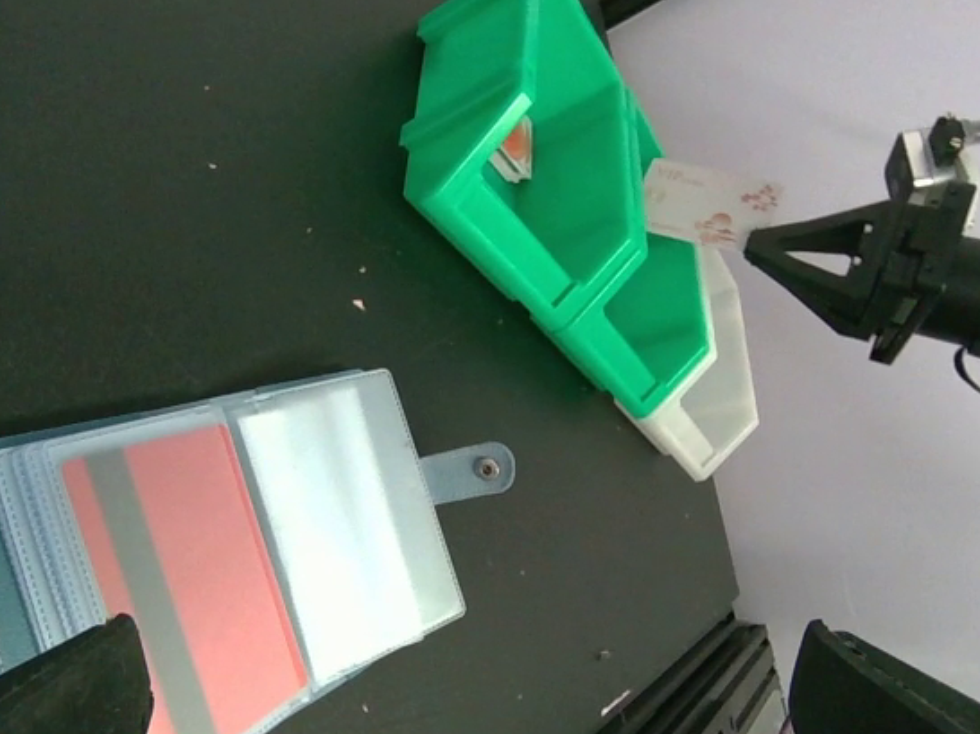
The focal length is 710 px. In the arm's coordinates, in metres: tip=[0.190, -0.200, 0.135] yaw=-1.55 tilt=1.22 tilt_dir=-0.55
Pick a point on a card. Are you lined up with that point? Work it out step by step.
Card: pixel (699, 205)
Where the gripper would land if lowered vertically: (15, 701)
Gap right in the image ≈ 0.274 m
Gap up in the image ≈ 0.308 m
Image right, in the arm's axes = (cos(yaw), sin(yaw)) = (cos(-1.55), sin(-1.55)) = (0.021, -1.000)
Image up, in the arm's axes = (-sin(yaw), cos(yaw)) = (1.000, 0.021)
Move = gap right × image right + gap up × image up = 0.274 × (0.021, -1.000) + 0.308 × (1.000, 0.021) = (0.314, -0.268) m
Target = tip + move = (0.190, -0.200) + (0.314, -0.268) = (0.504, -0.468) m
Distance to move = √(0.314² + (-0.268)²) = 0.413 m
Lined up (within 0.02 m)? 0.413 ≥ 0.02, so no
